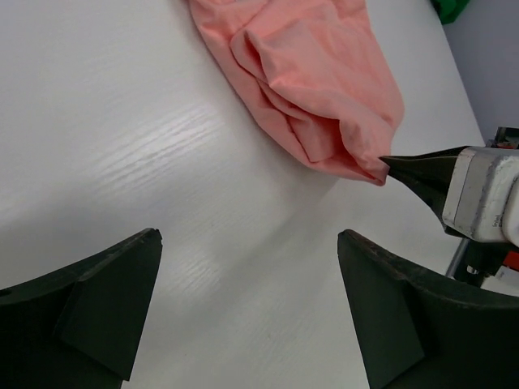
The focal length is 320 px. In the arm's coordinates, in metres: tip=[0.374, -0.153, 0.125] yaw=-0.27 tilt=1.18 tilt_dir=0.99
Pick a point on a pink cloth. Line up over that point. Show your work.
Pink cloth: pixel (303, 61)
Going straight down, the gripper lands at: (164, 244)
Offset right in the picture ~ 0.112 m
Offset up in the picture ~ 0.176 m
Picture right, in the arm's axes = (cos(yaw), sin(yaw)) = (cos(-0.27), sin(-0.27)) = (0.964, -0.267)
Picture up, in the arm's axes = (-sin(yaw), cos(yaw)) = (0.267, 0.964)
Move = offset right * picture right + offset up * picture up = 0.112 * (0.964, -0.267) + 0.176 * (0.267, 0.964) = (0.155, 0.140) m
Target = tip + move = (0.374, -0.153) + (0.155, 0.140) = (0.529, -0.013) m
Length of the move = sqrt(0.155**2 + 0.140**2) = 0.209 m
Already lined up (within 0.02 m)? 0.209 >= 0.02, so no
